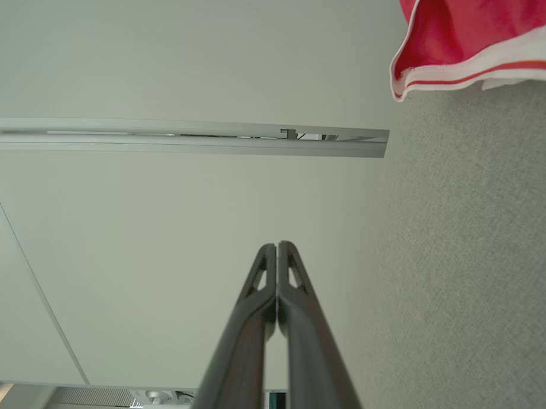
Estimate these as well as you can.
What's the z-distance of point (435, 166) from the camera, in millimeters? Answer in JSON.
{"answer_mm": 244}
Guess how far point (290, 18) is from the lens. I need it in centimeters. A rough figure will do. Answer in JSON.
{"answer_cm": 48}
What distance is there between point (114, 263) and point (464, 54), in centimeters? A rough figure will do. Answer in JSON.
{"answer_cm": 75}
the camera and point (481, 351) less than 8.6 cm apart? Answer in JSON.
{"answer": false}
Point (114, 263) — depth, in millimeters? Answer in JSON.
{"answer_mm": 688}
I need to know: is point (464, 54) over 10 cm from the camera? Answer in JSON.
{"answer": true}
